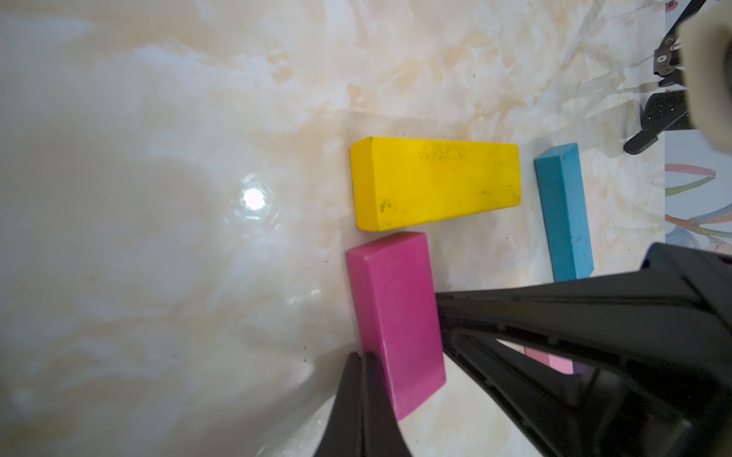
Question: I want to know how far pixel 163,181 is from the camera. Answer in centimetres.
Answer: Relative to the camera, pixel 163,181 sits at a depth of 6.6 centimetres.

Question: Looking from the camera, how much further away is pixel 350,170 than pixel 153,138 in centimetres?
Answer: Pixel 350,170 is more remote from the camera than pixel 153,138 by 3.0 centimetres.

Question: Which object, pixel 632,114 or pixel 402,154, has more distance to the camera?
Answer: Out of pixel 632,114 and pixel 402,154, the one further from the camera is pixel 632,114.

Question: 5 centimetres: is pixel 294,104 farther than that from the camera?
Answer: yep

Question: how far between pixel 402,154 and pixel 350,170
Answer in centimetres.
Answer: The actual distance between pixel 402,154 and pixel 350,170 is close to 2.0 centimetres.

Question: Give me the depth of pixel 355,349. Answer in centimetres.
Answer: From where the picture was taken, pixel 355,349 is about 9.8 centimetres away.

